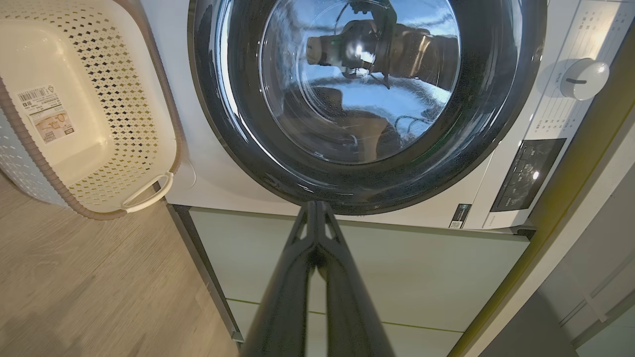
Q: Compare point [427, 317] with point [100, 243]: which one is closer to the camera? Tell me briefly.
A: Point [100, 243] is nearer.
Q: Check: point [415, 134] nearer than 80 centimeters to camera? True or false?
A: True
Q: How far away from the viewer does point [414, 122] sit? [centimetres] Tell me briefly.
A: Estimated at 40.1 centimeters.
